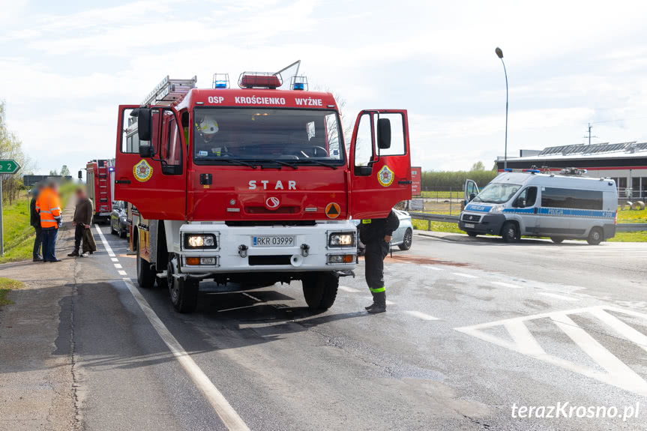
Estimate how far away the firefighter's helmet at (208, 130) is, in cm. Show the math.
Endpoints: (201, 119), (213, 136)
True span: about 25.9 cm
Span in the image = sqrt((213 - 201)^2 + (136 - 119)^2) = 21 px
Focal length: about 720 px
Depth = focal length * true span / span in the image = 720 * 25.9 / 21 = 888.0 cm
